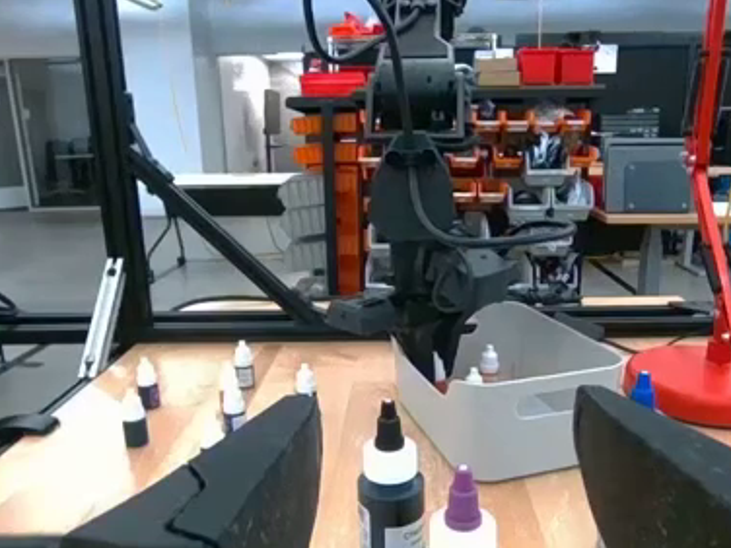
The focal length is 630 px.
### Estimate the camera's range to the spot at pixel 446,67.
1.6 feet

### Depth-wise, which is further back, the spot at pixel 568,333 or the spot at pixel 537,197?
the spot at pixel 537,197

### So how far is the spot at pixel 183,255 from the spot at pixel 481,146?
9.9 feet

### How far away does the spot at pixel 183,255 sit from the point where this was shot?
15.6 feet

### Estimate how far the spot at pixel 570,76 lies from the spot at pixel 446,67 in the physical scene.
6.6 feet

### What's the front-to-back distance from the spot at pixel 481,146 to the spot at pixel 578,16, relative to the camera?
7.8 feet

